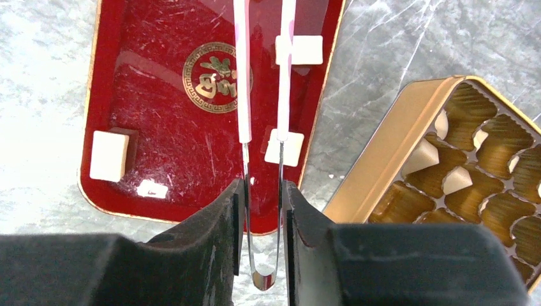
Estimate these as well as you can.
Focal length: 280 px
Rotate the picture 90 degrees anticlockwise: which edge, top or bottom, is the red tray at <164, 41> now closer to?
bottom
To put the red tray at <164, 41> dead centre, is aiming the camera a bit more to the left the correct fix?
yes
